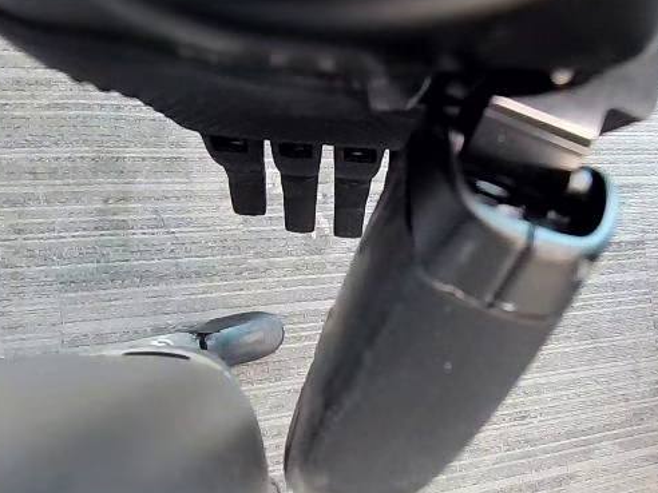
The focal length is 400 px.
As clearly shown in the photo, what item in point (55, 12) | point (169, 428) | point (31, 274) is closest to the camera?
point (55, 12)

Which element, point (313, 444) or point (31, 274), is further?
point (31, 274)

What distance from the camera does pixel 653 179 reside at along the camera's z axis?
0.747 metres

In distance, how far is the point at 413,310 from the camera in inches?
2.37

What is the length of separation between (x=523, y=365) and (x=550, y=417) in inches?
29.79

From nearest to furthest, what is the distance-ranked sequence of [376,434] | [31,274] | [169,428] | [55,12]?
[55,12] → [376,434] → [169,428] → [31,274]

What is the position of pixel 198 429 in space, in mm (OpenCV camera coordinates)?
(-48, 68, 157)

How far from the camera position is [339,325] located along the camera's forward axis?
7.6 cm

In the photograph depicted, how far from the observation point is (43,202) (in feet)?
2.023

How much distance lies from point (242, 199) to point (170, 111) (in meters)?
0.087

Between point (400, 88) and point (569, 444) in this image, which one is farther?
point (569, 444)

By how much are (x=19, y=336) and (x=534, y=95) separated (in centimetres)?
71.7

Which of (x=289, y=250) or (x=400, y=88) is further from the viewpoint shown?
(x=289, y=250)

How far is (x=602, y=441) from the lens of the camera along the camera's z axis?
68.3 cm

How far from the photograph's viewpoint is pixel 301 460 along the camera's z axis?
9.6 centimetres

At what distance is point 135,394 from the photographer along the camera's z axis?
0.496 feet

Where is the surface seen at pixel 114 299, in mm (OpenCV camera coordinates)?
(-304, 76, 612)

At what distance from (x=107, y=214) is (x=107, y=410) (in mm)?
556

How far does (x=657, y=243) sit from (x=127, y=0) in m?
0.953

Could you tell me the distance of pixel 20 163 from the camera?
0.619m

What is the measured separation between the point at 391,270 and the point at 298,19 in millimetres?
36

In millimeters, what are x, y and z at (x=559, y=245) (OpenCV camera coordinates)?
(30, 0, 50)

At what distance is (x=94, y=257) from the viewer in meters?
0.615
